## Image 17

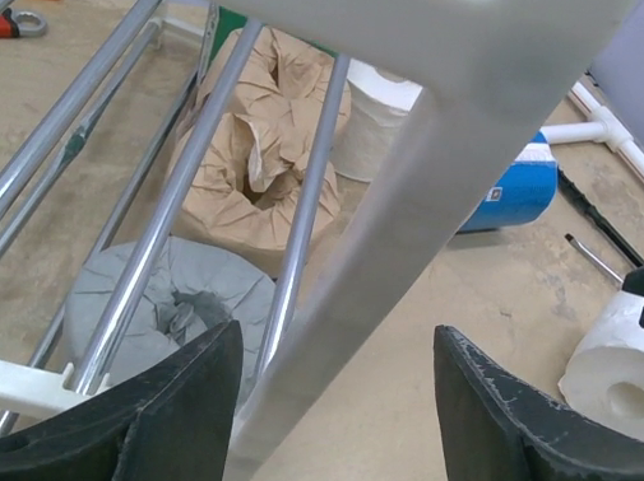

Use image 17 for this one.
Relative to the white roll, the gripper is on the left.
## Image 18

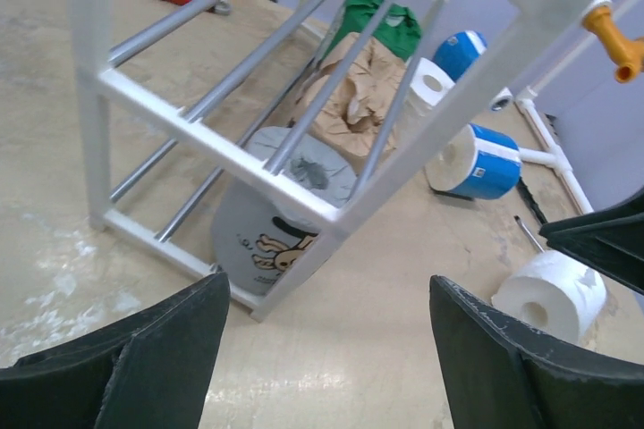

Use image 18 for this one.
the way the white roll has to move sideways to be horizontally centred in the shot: left.
